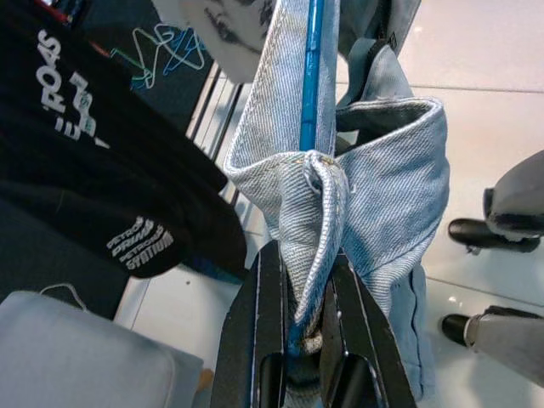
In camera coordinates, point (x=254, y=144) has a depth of 4.4 inches.
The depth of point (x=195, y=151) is 28.9 inches.
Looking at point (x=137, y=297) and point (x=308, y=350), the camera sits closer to point (x=308, y=350).
